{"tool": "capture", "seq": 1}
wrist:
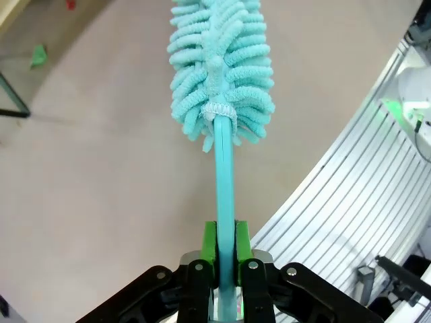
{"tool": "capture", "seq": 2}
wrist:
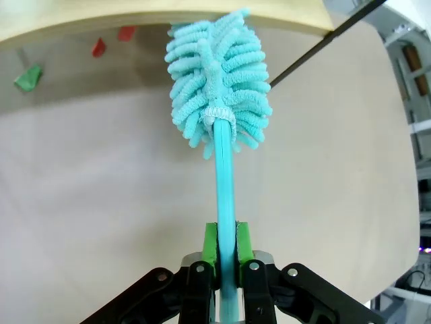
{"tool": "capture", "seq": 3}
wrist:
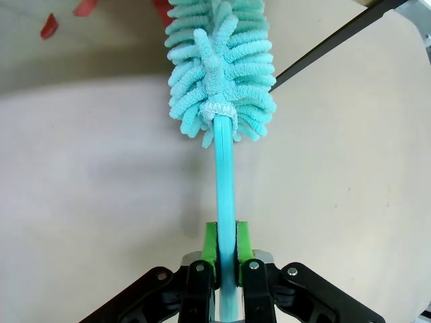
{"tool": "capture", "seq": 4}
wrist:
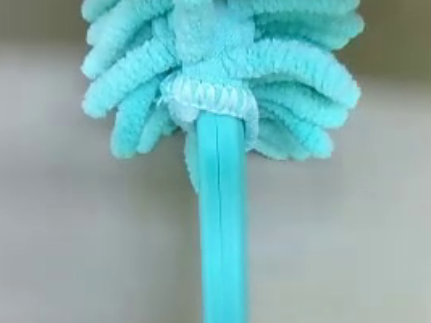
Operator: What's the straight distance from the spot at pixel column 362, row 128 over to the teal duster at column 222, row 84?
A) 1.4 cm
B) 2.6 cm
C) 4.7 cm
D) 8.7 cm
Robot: D
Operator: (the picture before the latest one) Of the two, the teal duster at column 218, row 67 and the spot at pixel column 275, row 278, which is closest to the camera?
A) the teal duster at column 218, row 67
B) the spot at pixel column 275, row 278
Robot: B
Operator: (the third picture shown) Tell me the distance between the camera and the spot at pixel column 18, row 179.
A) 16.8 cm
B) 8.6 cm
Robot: A
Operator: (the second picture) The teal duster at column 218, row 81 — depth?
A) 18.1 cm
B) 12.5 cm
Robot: B
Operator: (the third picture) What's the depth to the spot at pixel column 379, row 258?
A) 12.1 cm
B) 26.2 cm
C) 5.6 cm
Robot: B
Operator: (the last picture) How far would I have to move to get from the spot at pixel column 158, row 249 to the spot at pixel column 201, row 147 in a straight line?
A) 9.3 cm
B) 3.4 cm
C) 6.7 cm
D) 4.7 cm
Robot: C
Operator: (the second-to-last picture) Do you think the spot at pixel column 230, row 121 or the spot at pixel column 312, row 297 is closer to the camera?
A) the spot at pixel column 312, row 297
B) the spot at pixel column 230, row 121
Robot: A
